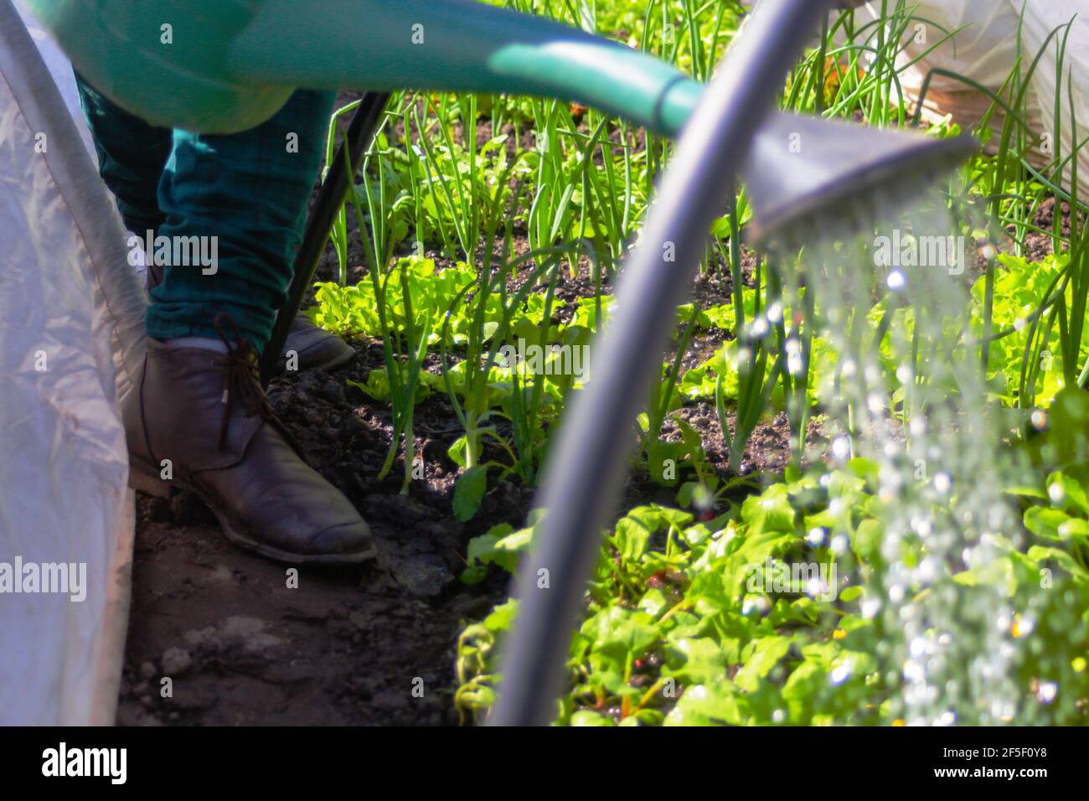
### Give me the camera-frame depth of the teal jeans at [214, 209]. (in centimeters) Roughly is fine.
149 centimeters

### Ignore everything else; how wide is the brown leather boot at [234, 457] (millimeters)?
102 millimeters

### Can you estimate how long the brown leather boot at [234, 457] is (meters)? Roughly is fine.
0.26 meters

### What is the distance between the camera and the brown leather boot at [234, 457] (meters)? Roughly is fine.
1.53 meters

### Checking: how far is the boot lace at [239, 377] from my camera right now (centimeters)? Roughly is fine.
154 centimeters

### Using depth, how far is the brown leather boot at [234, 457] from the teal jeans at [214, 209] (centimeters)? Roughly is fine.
23 centimeters

